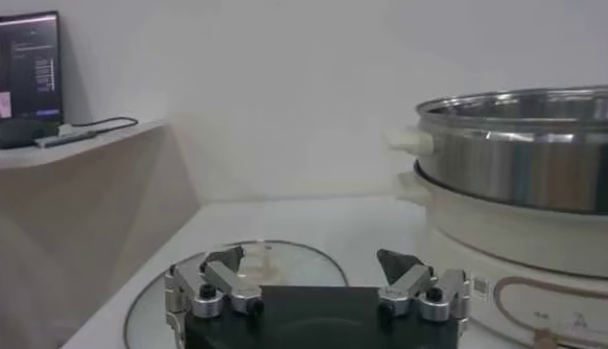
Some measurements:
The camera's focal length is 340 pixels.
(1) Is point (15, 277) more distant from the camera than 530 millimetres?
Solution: yes
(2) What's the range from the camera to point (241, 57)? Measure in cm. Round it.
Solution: 70 centimetres
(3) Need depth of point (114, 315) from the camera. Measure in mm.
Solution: 458 millimetres
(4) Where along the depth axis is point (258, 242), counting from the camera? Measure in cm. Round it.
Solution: 59 centimetres
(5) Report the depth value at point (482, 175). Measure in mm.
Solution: 310 millimetres
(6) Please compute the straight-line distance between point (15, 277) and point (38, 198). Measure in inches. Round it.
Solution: 11 inches
